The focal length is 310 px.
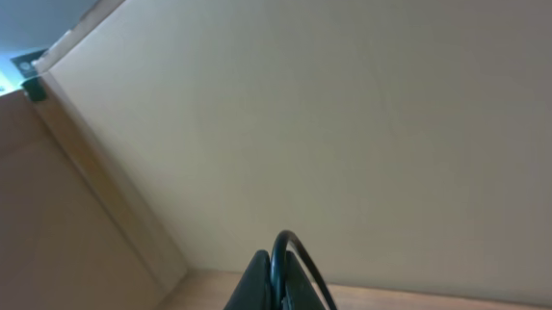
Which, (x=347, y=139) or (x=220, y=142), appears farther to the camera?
(x=220, y=142)

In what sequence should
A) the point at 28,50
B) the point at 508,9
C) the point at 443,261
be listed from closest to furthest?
the point at 508,9 → the point at 443,261 → the point at 28,50

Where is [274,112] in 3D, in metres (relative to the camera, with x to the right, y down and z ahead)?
(-0.003, -0.077, 0.563)

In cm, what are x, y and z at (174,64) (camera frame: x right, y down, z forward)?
(-19.7, -17.8, 60.6)

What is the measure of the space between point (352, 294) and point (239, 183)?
0.36 m

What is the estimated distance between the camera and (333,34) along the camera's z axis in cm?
43.9

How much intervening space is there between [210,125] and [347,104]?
0.30 metres

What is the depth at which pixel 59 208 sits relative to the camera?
0.84 m

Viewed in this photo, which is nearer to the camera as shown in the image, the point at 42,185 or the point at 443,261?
the point at 443,261

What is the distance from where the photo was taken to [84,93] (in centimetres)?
80.6

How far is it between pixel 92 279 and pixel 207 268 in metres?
0.32

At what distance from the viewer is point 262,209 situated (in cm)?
72.8

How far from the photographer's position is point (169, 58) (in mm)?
604

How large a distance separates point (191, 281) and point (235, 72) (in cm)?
77.7

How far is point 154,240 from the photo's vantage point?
1.02 metres

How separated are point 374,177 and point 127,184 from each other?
731 mm

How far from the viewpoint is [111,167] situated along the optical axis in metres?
0.93

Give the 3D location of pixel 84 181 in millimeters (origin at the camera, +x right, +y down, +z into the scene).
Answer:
(-555, 76, 901)

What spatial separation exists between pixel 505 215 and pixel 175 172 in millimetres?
695

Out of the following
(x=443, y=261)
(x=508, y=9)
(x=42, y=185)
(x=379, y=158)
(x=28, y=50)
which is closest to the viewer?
(x=508, y=9)

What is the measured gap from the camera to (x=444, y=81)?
408 millimetres

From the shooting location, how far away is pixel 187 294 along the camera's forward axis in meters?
0.99

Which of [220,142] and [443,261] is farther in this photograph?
[220,142]
